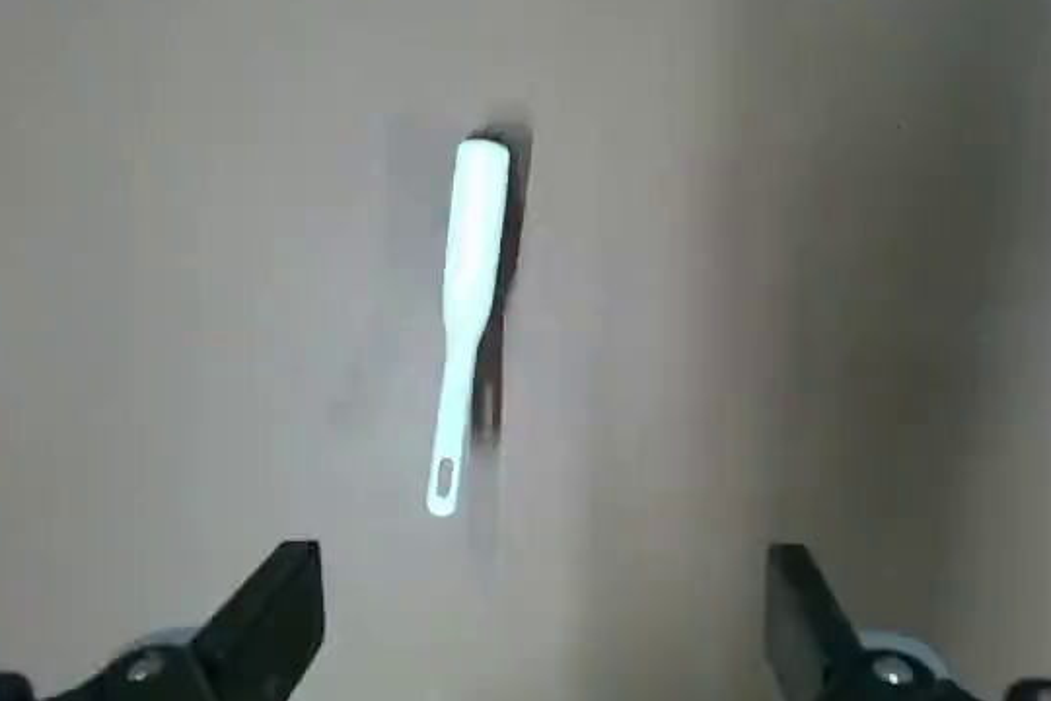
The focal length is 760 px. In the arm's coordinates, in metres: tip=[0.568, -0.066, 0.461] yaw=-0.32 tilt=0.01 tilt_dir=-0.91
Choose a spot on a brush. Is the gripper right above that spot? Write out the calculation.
Brush: at (466, 302)
Where the gripper would land: (583, 297)
Error right in the picture ≈ -0.088 m
Error up in the picture ≈ 0.001 m
Picture right, in the arm's axes = (cos(yaw), sin(yaw)) = (cos(-0.32), sin(-0.32)) = (0.949, -0.315)
Picture up, in the arm's axes = (-sin(yaw), cos(yaw)) = (0.315, 0.949)
Move = error right * picture right + error up * picture up = -0.088 * (0.949, -0.315) + 0.001 * (0.315, 0.949) = (-0.083, 0.029) m
New position = tip + move = (0.568, -0.066) + (-0.083, 0.029) = (0.485, -0.037) m
Length of the move = sqrt((-0.083)^2 + 0.029^2) = 0.088 m
Lined up (within 0.02 m)? 0.088 >= 0.02, so no
